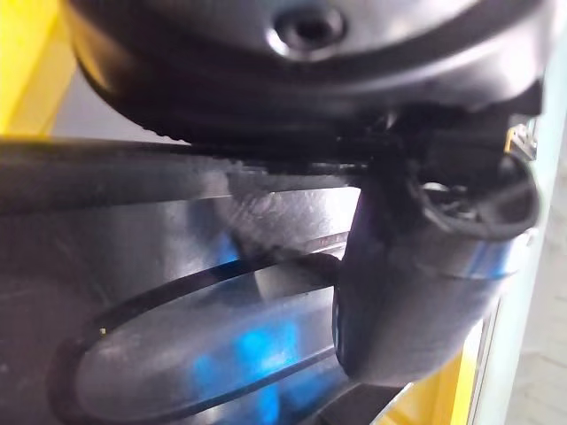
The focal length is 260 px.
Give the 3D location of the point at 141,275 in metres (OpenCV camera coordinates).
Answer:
(-0.037, 0.012, 0.064)

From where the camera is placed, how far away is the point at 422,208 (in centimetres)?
4.8

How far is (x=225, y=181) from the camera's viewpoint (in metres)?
0.063

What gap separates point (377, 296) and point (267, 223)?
0.114 ft

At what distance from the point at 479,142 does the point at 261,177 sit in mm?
47

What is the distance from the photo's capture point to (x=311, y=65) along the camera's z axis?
0.148ft

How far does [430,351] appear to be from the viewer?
0.065m

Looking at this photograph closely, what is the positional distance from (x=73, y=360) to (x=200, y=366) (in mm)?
33

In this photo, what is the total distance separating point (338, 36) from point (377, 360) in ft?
0.246

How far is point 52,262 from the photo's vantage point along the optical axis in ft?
0.174

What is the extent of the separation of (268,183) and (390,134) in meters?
0.031

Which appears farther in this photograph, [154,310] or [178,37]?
[154,310]

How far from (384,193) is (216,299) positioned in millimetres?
56

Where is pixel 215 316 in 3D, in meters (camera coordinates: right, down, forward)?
(-0.025, 0.027, 0.081)

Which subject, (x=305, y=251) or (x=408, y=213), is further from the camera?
(x=305, y=251)

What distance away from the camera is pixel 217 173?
61 mm

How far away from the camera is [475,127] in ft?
0.173

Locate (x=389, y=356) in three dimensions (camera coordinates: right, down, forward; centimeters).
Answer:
(2.4, 3.4, 7.0)

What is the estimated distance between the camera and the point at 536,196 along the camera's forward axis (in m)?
0.047

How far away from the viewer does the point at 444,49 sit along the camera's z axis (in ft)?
0.132

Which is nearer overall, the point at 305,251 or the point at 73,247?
the point at 73,247
